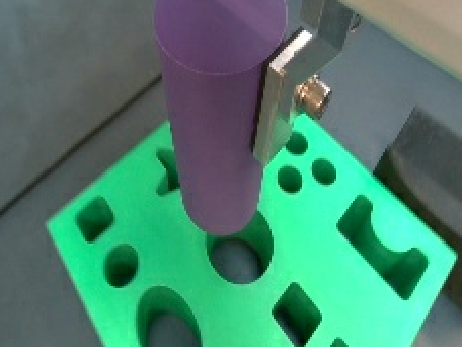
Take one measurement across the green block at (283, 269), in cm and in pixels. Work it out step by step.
Actual size ≈ 28.7 cm
Edge pixels: (71, 278), (452, 263)
Apparent size = √((452 − 71)² + (278 − 263)²) = 381 px
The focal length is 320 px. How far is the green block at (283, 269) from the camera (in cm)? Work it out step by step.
Distance from the camera = focal length × actual size / apparent size = 320 × 28.7 / 381 = 24.1 cm
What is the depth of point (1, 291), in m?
0.281
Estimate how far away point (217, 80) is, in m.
0.106
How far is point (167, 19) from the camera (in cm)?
11.7
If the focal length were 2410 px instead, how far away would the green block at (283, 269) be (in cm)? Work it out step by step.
Distance from the camera = focal length × actual size / apparent size = 2410 × 28.7 / 381 = 181.5 cm
